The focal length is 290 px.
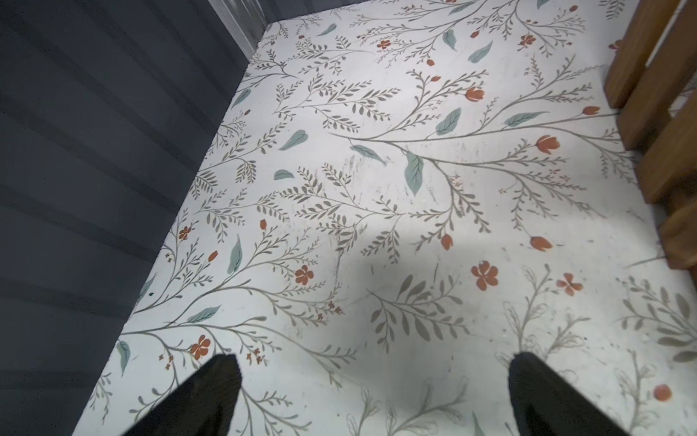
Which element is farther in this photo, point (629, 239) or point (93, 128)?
point (93, 128)

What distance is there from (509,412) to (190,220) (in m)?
0.289

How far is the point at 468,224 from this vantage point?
19.3cm

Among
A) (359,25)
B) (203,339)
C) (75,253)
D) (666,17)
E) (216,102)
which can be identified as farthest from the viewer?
(216,102)

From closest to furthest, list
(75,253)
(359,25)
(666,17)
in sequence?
(666,17)
(75,253)
(359,25)

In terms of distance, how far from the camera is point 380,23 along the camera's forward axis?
328 mm

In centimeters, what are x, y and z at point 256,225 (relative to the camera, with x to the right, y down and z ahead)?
(-7.9, 0.6, 25.8)

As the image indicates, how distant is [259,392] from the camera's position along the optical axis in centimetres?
19.6

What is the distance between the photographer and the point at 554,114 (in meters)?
0.205

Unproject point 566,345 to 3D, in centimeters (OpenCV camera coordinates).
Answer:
(11.8, 6.4, 14.8)

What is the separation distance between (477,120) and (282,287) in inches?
7.86

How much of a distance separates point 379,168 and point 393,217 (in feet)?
0.150

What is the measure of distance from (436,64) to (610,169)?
0.169m

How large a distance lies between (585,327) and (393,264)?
0.368ft

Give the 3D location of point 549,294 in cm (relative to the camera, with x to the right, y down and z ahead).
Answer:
(11.7, 4.2, 16.0)

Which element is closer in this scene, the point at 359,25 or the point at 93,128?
the point at 93,128

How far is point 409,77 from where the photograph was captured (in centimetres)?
27.4

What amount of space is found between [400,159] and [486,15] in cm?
18.0

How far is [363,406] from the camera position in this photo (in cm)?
17.1

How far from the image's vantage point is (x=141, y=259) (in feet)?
1.064

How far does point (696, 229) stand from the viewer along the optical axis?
12.4cm

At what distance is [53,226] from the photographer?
0.856 feet

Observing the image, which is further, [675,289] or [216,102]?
[216,102]
